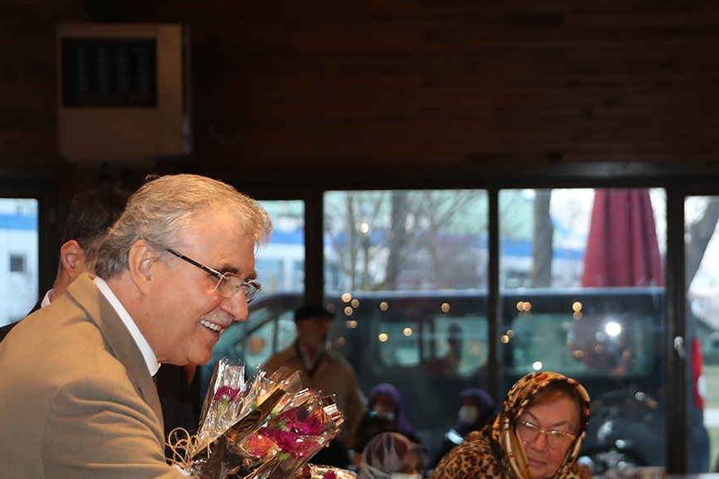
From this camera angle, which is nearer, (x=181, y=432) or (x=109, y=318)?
(x=109, y=318)

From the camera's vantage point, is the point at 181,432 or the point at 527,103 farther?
the point at 527,103

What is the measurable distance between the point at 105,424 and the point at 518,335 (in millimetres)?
7676

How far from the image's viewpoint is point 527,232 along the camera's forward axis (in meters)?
9.39

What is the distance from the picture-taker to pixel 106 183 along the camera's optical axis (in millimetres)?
9038

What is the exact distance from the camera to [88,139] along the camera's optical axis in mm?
8556

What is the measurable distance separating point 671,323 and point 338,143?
9.09 ft

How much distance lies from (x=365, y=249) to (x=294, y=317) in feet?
2.74

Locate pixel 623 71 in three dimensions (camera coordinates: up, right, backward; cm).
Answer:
(122, 192, -920)

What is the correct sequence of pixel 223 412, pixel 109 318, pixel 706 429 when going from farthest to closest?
1. pixel 706 429
2. pixel 223 412
3. pixel 109 318

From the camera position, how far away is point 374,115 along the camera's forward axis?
9423mm

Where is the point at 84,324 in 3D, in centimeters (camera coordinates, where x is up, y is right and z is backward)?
(-13, -41, -198)

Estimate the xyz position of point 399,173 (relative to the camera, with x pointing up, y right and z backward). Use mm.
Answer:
(478, 305, -9452)

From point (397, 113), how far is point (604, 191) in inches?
64.0

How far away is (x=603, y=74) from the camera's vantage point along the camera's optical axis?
922cm

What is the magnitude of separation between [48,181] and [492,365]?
11.4ft

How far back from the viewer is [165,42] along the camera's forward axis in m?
8.54

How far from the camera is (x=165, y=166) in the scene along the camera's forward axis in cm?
961

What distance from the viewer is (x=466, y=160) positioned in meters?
9.33

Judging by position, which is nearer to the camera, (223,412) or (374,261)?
(223,412)

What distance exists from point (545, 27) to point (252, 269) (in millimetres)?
7498

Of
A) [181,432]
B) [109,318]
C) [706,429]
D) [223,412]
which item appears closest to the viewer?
[109,318]

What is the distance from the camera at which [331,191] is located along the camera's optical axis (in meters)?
9.59
